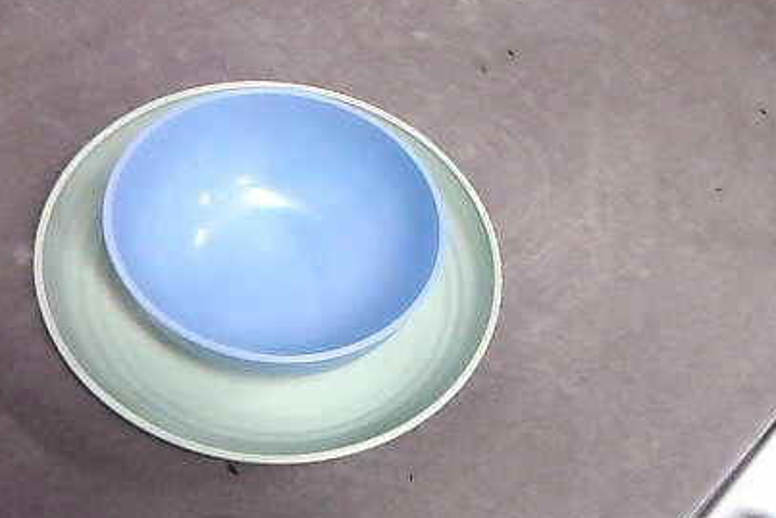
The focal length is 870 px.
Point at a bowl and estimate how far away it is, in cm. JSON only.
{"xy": [272, 220], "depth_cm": 41.2}
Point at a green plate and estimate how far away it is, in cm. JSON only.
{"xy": [212, 409], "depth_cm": 36.3}
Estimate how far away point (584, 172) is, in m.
0.487
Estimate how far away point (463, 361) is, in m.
0.392
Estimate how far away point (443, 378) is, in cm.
38.8
